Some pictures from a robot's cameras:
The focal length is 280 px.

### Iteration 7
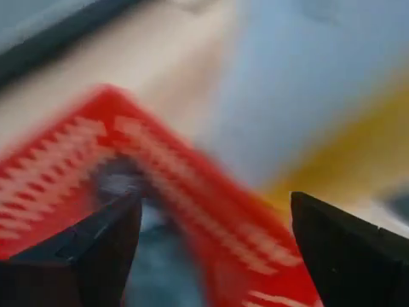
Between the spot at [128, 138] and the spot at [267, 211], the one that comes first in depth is the spot at [267, 211].
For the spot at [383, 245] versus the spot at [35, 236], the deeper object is the spot at [35, 236].
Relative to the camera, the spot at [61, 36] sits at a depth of 22 cm.

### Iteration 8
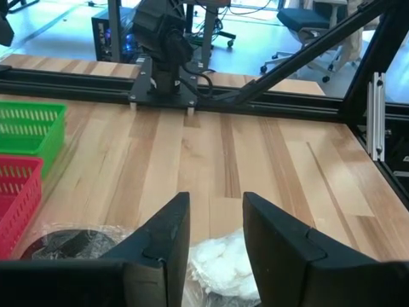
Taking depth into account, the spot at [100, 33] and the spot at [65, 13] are 191 cm apart.
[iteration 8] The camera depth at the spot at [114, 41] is 174 cm.

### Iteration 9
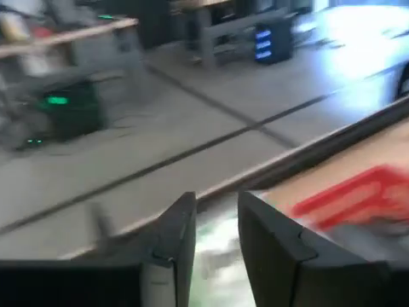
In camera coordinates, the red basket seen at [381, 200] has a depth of 26 cm.
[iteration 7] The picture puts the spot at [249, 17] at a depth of 28 cm.
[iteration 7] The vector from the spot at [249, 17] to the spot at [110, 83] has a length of 16 cm.
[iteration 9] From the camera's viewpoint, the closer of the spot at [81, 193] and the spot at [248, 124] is the spot at [81, 193].
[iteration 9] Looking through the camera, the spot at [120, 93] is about 353 cm away.
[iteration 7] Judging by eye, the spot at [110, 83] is 21 cm from the camera.
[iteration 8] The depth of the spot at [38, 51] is 261 cm.
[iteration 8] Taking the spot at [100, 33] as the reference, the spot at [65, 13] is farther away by 137 cm.
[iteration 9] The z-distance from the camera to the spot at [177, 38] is 375 cm.
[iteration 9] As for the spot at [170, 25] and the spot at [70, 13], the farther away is the spot at [170, 25].
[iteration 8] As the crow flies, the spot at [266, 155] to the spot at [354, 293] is 40 cm.
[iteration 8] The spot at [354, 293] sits 5 cm from the camera.
